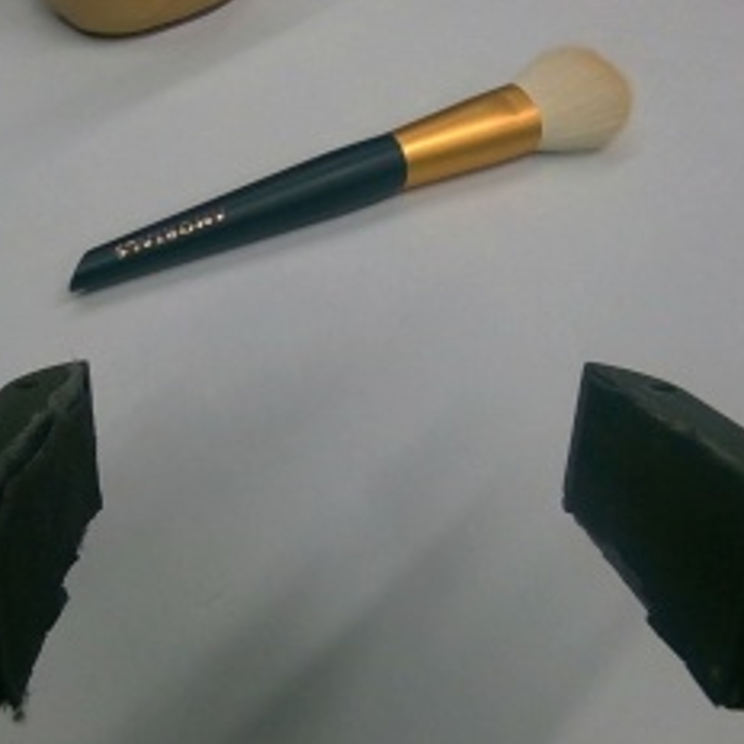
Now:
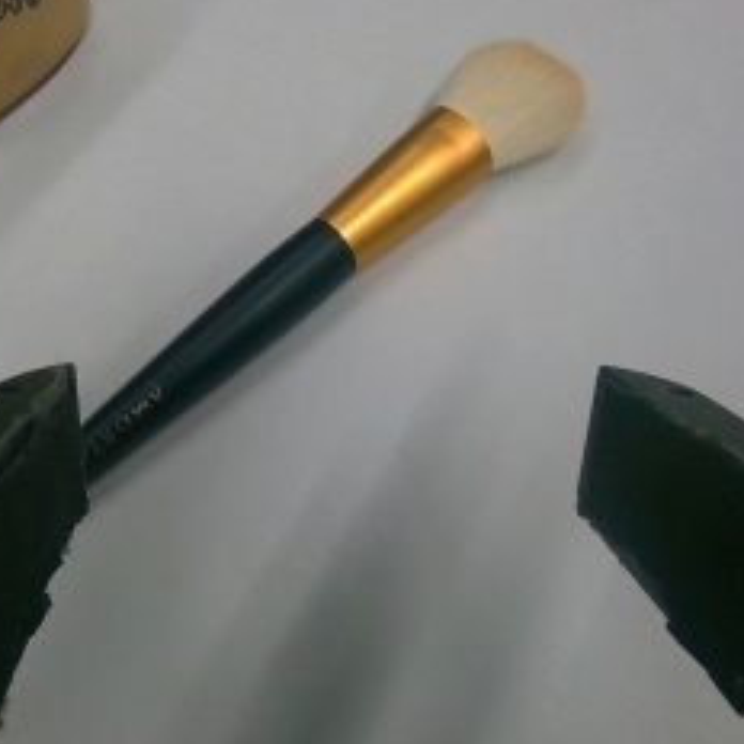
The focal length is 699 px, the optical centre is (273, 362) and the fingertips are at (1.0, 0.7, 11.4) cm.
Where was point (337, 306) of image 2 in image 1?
[384, 217]
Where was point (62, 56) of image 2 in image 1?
[221, 0]
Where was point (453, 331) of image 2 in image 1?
[474, 256]
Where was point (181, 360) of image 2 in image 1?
[248, 199]
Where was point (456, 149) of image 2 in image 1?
[515, 116]
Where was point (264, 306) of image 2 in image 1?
[327, 181]
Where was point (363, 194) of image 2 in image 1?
[430, 126]
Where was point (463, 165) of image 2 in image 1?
[517, 129]
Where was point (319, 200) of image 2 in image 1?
[394, 124]
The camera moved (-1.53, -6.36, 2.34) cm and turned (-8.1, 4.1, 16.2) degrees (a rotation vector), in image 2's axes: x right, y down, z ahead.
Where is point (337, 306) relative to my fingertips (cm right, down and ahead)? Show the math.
Same point in image 1: (384, 217)
Lens distortion: small
Corrected for the turn = (384, 217) rotated by (8.1, -4.1, -16.2) degrees = (277, 93)
Shift in y = 93 - 306 = -213 px
Pixels from centre = 93 - 362 = -269 px
Depth = (focal length * move down - pixels from centre * move ahead) / shift = (699 * (-6.36) - (-269) * 2.34) / (-213) = (-4445.64 - (-629.46)) / (-213) = -3816.18 / (-213) = 17.9 cm
Right of the camera = (x - centre x) * depth / focal length = (337 - 273) * 17.9 / 699 = 1.6 cm
Down from the camera = (y - centre y) * depth / focal length = (306 - 362) * 17.9 / 699 = -1.4 cm
From the fingertips = (right, down, depth) - fingertips = (1.6, -1.4, 17.9) - (1.0, 0.7, 11.4) = (0.6, -2.1, 6.5) cm
Between the fingers? no
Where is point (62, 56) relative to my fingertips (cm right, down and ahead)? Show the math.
Same point in image 1: (221, 0)
Lens distortion: small
Corrected for the turn = (221, 0) rotated by (8.1, -4.1, -16.2) degrees = (40, -101)
Shift in y = -101 - 56 = -157 px
Pixels from centre = -101 - 362 = -463 px
Depth = (focal length * move down - pixels from centre * move ahead) / shift = (699 * (-6.36) - (-463) * 2.34) / (-157) = (-4445.64 - (-1083.42)) / (-157) = -3362.22 / (-157) = 21.4 cm
Right of the camera = (x - centre x) * depth / focal length = (62 - 273) * 21.4 / 699 = -6.5 cm
Down from the camera = (y - centre y) * depth / focal length = (56 - 362) * 21.4 / 699 = -9.4 cm
From the fingertips = (right, down, depth) - fingertips = (-6.5, -9.4, 21.4) - (1.0, 0.7, 11.4) = (-7.5, -10.1, 10.0) cm
Between the fingers? no
